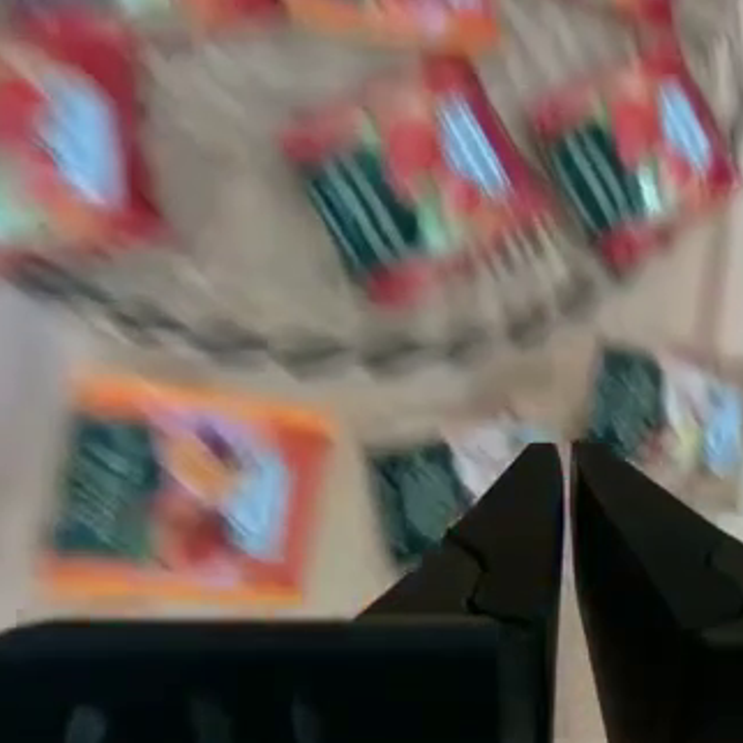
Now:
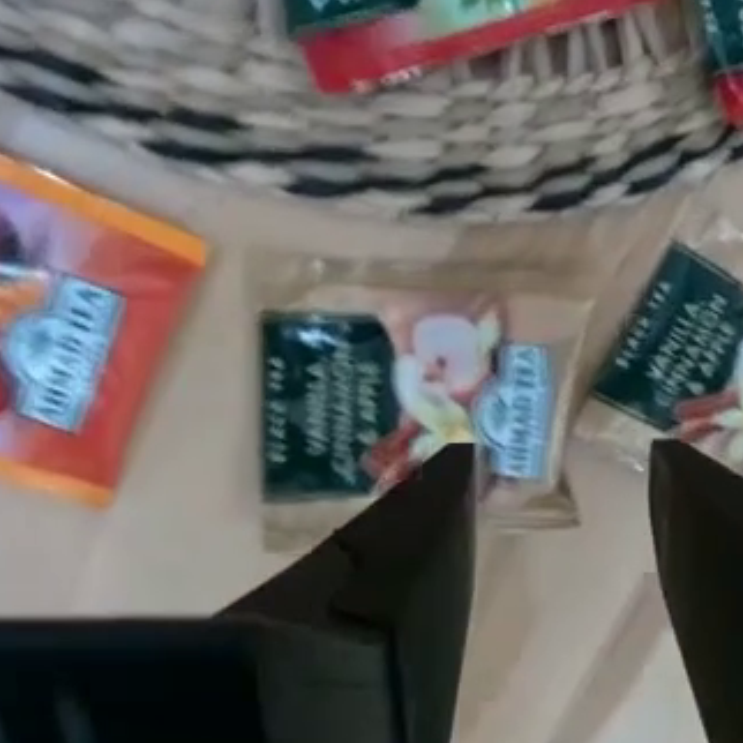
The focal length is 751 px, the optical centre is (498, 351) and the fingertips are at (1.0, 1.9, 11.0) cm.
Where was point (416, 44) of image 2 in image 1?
[426, 271]
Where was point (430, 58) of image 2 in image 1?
[437, 277]
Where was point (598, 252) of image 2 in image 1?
[559, 361]
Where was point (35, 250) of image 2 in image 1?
[239, 451]
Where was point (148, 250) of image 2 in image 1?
[298, 434]
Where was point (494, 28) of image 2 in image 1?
[467, 251]
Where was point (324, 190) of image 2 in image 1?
[391, 367]
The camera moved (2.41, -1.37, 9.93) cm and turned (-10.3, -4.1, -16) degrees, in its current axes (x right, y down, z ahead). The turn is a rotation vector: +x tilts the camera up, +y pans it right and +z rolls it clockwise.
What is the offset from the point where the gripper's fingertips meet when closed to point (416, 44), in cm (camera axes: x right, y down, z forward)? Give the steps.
Same point in image 1: (426, 271)
Lens distortion: small
With the camera's turn undone = (426, 271) rotated by (10.3, 4.1, 16) degrees = (523, 122)
Shift in x = 523 − 416 = 107 px
Pixels from centre = 523 − 498 = 25 px
Depth = (focal length × move right − pixels from centre × move ahead) ÷ shift = (751 × 2.41 − 25 × 9.93) ÷ 107 = (1809.91 − 248.25) ÷ 107 = 1561.66 ÷ 107 = 14.6 cm
Right of the camera = (x − centre x) × depth ÷ focal length = (416 − 498) × 14.6 ÷ 751 = -1.6 cm
Down from the camera = (y − centre y) × depth ÷ focal length = (44 − 351) × 14.6 ÷ 751 = -6.0 cm
From the fingertips = (right, down, depth) − fingertips = (-1.6, -6.0, 14.6) − (1.0, 1.9, 11.0) = (-2.6, -7.9, 3.6) cm
Between the fingers? no
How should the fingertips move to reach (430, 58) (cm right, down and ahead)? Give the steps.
Same point in image 1: (437, 277)
Lens distortion: small
With the camera's turn undone = (437, 277) rotated by (10.3, 4.1, 16) degrees = (532, 132)
Shift in x = 532 − 430 = 102 px
Pixels from centre = 532 − 498 = 34 px
Depth = (focal length × move right − pixels from centre × move ahead) ÷ shift = (751 × 2.41 − 34 × 9.93) ÷ 102 = (1809.91 − 337.62) ÷ 102 = 1472.29 ÷ 102 = 14.4 cm
Right of the camera = (x − centre x) × depth ÷ focal length = (430 − 498) × 14.4 ÷ 751 = -1.3 cm
Down from the camera = (y − centre y) × depth ÷ focal length = (58 − 351) × 14.4 ÷ 751 = -5.6 cm
From the fingertips = (right, down, depth) − fingertips = (-1.3, -5.6, 14.4) − (1.0, 1.9, 11.0) = (-2.3, -7.5, 3.4) cm
Between the fingers? no
